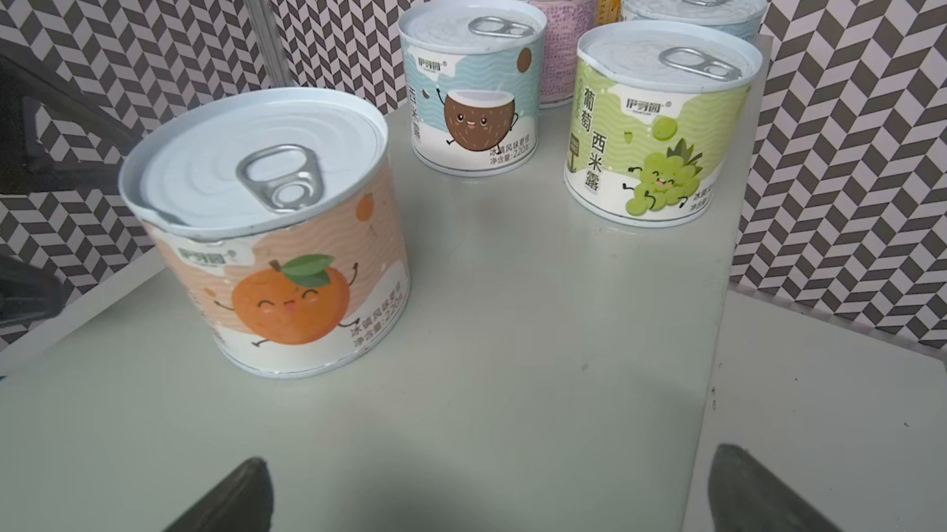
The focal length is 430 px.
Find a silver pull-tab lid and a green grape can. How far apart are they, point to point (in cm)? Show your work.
Silver pull-tab lid: pixel (289, 192), depth ≈ 11.9 cm
Green grape can: pixel (665, 77), depth ≈ 16.2 cm
Offset across the image ≈ 13.2 cm
Depth offset = 16.2 - 11.9 = 4.3 cm
Total distance = sqrt(offset across the image^2 + depth offset^2) = sqrt(13.2^2 + 4.3^2) = 13.9 cm
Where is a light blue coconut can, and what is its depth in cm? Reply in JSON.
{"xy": [724, 8], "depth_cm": 21.7}
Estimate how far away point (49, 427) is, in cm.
13.2
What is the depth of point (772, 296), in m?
0.603
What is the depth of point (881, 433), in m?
0.445
